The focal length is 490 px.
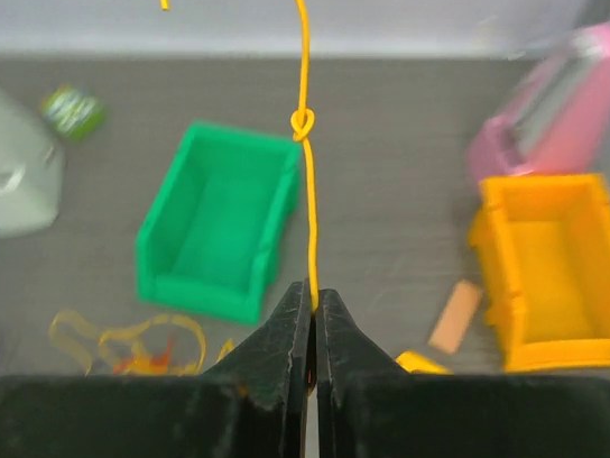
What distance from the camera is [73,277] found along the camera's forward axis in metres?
0.516

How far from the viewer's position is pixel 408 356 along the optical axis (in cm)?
45.5

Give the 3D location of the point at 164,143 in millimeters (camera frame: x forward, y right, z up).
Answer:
(602, -172, 105)

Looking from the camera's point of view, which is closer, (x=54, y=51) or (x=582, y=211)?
(x=582, y=211)

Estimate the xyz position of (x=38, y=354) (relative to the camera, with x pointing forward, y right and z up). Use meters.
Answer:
(0.477, -0.260, -0.122)

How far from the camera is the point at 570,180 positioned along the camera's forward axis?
0.469m

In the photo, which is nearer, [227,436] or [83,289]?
[227,436]

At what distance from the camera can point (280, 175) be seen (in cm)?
53.1

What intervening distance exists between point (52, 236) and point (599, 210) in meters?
0.571

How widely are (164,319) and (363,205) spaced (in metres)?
0.248

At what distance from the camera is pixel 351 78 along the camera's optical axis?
0.651 meters

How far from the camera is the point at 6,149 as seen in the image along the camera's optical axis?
48.6cm

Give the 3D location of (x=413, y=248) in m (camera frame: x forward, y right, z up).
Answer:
(0.525, 0.118, -0.021)

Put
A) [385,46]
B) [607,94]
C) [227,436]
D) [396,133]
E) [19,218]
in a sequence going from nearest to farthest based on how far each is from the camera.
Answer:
1. [227,436]
2. [607,94]
3. [19,218]
4. [396,133]
5. [385,46]

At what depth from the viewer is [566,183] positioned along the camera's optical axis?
0.467 m

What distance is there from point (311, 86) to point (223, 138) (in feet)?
0.637

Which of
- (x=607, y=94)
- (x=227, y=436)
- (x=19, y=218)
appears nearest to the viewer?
(x=227, y=436)

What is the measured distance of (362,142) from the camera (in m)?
0.598

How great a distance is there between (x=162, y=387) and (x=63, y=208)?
23.12 inches

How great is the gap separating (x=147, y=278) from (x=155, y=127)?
0.235 m

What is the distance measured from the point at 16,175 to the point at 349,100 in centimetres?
39.1

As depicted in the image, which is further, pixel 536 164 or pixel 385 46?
pixel 385 46

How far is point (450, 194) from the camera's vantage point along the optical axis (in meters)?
0.558
